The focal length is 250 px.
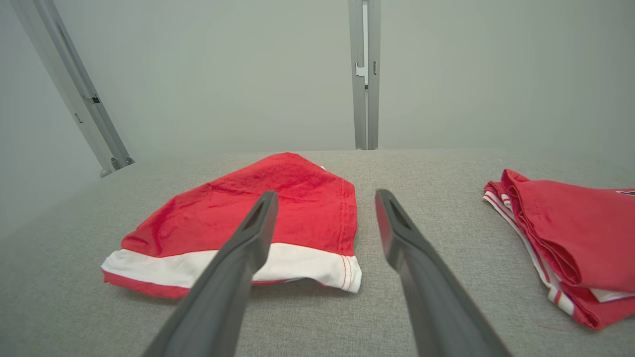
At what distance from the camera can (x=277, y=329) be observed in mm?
213

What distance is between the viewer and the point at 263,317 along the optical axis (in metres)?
0.223

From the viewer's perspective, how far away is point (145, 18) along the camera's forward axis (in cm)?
74.1

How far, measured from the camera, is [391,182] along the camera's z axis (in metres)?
0.374

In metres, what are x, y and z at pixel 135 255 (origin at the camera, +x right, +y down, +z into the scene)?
(-0.201, 0.086, 0.266)

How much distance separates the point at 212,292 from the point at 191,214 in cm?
24.8

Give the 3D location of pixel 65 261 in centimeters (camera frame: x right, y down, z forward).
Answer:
(-34.0, 11.3, 31.5)

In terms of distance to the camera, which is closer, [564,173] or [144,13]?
[564,173]

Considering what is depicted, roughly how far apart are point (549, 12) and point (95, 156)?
1.453m

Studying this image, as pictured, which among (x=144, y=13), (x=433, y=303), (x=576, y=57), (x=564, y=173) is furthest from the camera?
(x=144, y=13)

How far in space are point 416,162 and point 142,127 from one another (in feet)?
3.366

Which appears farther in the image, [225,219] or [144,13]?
[144,13]

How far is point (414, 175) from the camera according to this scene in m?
0.384

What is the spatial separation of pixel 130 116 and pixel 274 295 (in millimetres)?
1043

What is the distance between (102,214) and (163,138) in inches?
25.62

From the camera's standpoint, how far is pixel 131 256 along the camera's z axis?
0.264 metres

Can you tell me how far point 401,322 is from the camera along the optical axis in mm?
204

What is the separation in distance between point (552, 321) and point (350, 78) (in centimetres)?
67.8

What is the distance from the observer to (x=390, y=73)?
0.694 m

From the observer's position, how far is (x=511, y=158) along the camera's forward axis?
1.352ft

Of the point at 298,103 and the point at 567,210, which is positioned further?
the point at 298,103

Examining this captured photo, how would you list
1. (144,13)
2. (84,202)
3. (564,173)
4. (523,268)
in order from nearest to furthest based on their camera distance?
(523,268) → (564,173) → (84,202) → (144,13)

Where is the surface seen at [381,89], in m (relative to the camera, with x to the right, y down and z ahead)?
(0.188, -0.258, 0.720)
